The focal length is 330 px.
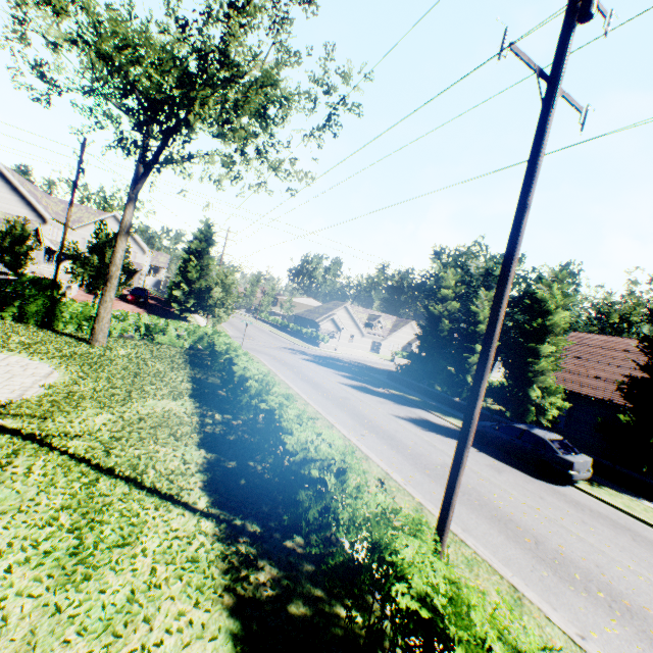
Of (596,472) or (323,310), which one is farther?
(323,310)

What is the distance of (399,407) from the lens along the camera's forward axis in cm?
2020

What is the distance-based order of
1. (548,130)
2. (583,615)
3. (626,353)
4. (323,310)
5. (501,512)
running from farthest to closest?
(323,310), (626,353), (501,512), (583,615), (548,130)

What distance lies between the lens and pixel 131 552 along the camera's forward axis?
5223mm

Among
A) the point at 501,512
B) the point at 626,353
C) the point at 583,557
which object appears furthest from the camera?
the point at 626,353

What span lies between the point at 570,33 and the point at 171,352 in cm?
2124

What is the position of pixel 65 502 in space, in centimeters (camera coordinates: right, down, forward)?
(-471, 318, 590)

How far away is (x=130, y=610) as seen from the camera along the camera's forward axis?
427 centimetres

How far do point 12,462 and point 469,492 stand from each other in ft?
39.0

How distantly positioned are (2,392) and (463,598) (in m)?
12.7

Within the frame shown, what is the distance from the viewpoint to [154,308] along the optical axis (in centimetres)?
3934

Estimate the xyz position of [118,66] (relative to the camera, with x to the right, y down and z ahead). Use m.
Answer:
(-10.67, -13.35, 16.78)

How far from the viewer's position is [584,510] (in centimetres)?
1116

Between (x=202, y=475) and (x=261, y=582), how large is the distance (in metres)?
3.26

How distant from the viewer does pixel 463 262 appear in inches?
1207

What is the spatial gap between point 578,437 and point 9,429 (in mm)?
26232

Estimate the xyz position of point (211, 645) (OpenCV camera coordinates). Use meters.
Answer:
(-1.46, 4.04, 4.14)

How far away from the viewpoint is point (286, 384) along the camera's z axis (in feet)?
61.8

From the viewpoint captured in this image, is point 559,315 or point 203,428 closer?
point 203,428

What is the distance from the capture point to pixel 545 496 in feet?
38.0

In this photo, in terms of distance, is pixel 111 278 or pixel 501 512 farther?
pixel 111 278

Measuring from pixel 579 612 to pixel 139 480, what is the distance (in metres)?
9.21

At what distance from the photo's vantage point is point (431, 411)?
20703mm
